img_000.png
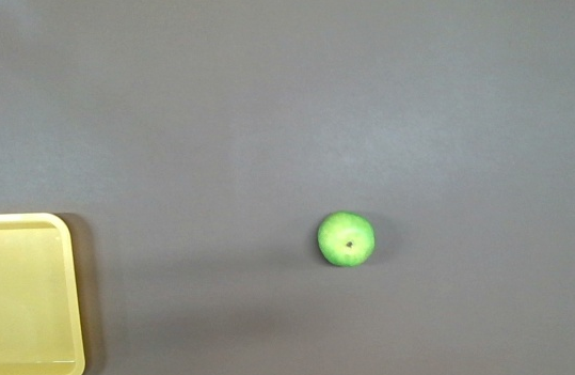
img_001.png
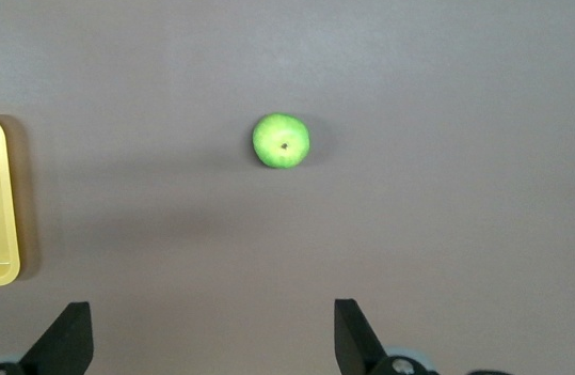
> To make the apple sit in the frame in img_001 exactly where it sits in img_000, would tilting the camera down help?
no
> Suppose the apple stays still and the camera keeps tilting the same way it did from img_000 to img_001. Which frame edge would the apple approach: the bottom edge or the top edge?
the top edge
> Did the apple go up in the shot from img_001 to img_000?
no
